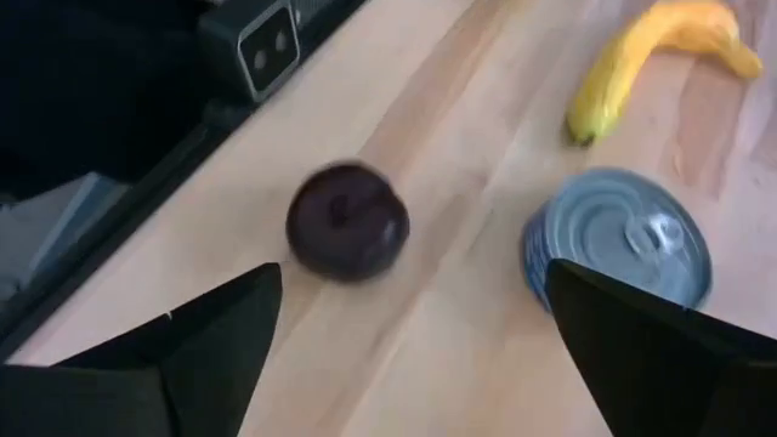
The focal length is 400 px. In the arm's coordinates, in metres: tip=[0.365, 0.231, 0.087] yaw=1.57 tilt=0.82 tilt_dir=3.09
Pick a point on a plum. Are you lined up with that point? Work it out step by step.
Plum: at (349, 223)
Going straight down, the gripper lands at: (397, 338)
Offset right in the picture ≈ -0.024 m
Offset up in the picture ≈ 0.038 m
Picture right, in the arm's axes = (cos(yaw), sin(yaw)) = (cos(1.57), sin(1.57)) = (0.001, 1.000)
Picture up, in the arm's axes = (-sin(yaw), cos(yaw)) = (-1.000, 0.001)
Move = offset right × picture right + offset up × picture up = -0.024 × (0.001, 1.000) + 0.038 × (-1.000, 0.001) = (-0.038, -0.024) m
Goal = tip + move = (0.365, 0.231) + (-0.038, -0.024) = (0.327, 0.207) m
Length of the move = √((-0.038)² + (-0.024)²) = 0.045 m
Lined up (within 0.02 m)? 0.045 ≥ 0.02, so no
